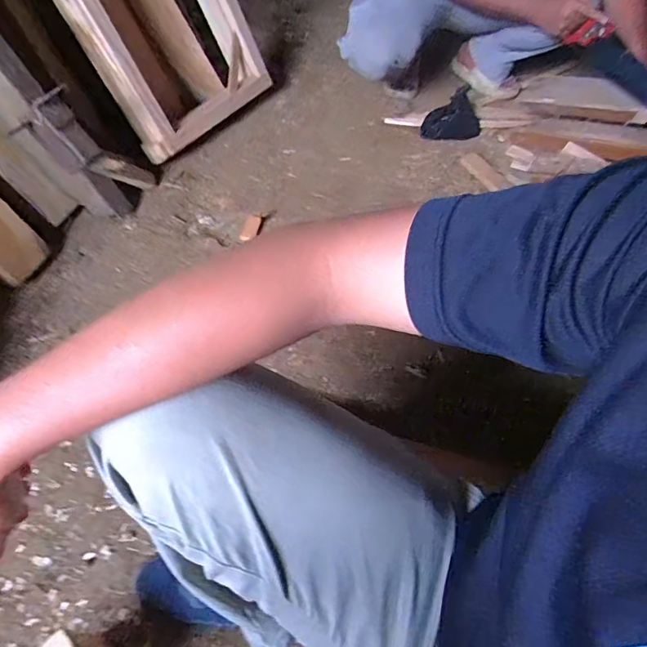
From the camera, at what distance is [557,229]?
0.797 ft

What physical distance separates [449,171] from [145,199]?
2.733 ft

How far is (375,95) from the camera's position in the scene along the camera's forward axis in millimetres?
1451

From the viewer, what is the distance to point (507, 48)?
48.90 inches

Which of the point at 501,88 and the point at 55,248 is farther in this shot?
the point at 501,88

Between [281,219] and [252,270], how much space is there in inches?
35.83

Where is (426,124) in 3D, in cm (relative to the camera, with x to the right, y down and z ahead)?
(30.7, -59.1, 135.4)

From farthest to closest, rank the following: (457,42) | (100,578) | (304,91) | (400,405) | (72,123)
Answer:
(304,91)
(457,42)
(72,123)
(400,405)
(100,578)

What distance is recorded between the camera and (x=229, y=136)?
138.8cm

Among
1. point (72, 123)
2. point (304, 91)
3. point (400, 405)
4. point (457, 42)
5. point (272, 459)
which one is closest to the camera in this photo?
point (272, 459)

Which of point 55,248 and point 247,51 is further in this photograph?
point 247,51

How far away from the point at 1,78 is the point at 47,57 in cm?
43.2

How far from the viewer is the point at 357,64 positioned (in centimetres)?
133.1

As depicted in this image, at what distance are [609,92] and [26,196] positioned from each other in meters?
1.434

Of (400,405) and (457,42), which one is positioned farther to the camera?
(457,42)

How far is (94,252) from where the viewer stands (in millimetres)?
1120

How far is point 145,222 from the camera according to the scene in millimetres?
1177

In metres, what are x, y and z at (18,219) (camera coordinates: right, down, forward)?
(-0.692, -0.236, 1.035)

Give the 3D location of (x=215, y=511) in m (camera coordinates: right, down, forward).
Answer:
(-0.078, 0.135, 0.328)

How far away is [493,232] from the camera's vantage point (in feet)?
0.853

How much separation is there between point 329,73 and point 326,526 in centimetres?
161.0

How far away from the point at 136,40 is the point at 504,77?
109.1 centimetres

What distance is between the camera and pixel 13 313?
1009 millimetres
